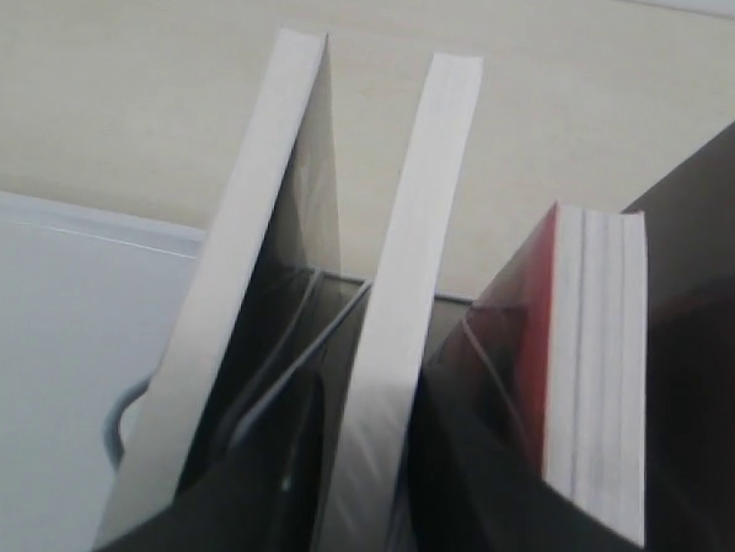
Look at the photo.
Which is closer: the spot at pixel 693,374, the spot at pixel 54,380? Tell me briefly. The spot at pixel 693,374 sits closer.
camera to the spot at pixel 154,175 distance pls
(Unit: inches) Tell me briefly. 14.2 inches from the camera.
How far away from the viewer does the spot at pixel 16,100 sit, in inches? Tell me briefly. That's 15.0 inches.
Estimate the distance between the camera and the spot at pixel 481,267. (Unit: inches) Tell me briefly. About 13.2 inches from the camera.
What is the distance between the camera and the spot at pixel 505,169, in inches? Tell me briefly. The depth is 13.9 inches.
